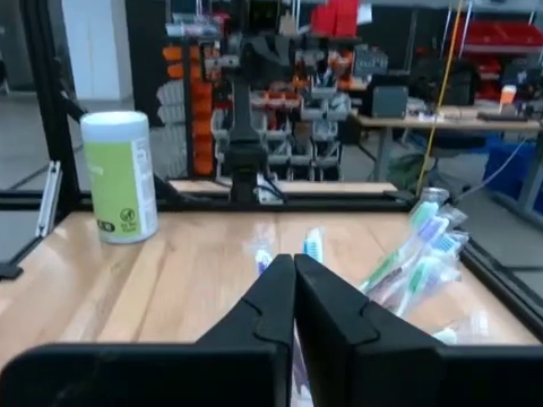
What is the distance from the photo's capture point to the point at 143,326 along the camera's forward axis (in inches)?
17.58

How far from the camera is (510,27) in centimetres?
427.9

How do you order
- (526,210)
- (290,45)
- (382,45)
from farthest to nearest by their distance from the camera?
1. (382,45)
2. (526,210)
3. (290,45)

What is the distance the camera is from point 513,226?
263.7cm

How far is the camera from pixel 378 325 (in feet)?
0.211

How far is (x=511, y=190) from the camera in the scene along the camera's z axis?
2.965m

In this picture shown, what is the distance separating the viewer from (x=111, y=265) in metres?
0.565

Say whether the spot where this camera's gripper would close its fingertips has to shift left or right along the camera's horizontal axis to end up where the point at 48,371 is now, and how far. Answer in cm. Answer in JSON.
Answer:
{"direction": "left", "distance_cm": 2.8}

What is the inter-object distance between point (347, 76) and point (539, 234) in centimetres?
170.0

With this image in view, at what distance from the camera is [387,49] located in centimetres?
448.9

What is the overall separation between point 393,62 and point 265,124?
2.982 m

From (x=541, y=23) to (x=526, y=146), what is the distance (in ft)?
8.945

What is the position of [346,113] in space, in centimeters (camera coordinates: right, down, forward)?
(44.4, -53.5, 219.9)

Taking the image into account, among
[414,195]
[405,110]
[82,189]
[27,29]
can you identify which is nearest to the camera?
[27,29]

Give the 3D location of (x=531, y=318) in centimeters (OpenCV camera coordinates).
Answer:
(33.0, 14.6, 47.5)

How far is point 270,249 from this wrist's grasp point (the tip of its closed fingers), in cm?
52.9

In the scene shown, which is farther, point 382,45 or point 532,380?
point 382,45

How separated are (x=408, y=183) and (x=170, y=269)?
103.11 inches

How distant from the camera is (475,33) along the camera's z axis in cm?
421.8

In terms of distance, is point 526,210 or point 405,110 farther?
point 526,210

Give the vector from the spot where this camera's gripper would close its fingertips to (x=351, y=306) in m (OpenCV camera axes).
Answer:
(0.009, 0.001, -0.038)

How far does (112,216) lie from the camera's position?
0.593 meters

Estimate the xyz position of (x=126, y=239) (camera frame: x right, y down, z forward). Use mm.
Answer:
(-248, 61, 612)

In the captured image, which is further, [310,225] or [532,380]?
[310,225]

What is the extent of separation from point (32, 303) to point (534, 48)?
17.306 ft

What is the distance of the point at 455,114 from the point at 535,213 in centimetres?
102.9

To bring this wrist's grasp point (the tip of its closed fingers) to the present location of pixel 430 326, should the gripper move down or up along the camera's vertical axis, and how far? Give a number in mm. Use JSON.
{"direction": "down", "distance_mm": 138}
